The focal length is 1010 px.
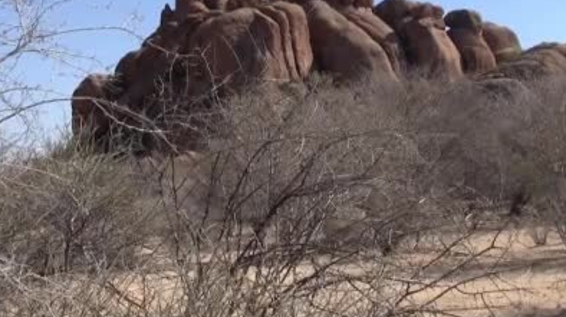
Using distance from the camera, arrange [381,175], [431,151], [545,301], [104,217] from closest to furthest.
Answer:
[381,175] → [104,217] → [545,301] → [431,151]

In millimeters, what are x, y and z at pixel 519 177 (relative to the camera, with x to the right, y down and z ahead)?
(5401, 426, 23087)

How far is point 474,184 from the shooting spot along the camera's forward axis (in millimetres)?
24119

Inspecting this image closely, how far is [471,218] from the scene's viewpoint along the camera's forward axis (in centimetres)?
610

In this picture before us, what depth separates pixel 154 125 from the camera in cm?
438

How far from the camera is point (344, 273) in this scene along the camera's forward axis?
17.0ft

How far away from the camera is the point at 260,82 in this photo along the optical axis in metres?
8.82

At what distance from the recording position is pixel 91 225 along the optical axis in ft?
33.1

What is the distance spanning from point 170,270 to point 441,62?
41.1 metres

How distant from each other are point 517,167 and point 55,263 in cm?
1860

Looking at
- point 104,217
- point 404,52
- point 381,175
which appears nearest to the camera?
point 381,175

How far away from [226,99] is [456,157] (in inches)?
728

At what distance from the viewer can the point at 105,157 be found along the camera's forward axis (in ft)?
46.0

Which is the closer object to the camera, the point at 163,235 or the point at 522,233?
the point at 163,235

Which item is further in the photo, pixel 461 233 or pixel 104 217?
pixel 104 217

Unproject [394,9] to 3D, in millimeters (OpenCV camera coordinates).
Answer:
(5465, -7334, 49443)

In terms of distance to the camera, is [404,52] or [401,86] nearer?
[401,86]

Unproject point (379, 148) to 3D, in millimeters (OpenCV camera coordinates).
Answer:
(587, -61, 6115)

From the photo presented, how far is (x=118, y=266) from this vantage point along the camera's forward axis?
18.8 feet

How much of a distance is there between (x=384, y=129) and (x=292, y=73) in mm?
36252

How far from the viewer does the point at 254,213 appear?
214 inches

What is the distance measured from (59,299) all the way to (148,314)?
590 mm

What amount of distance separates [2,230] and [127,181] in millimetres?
3855
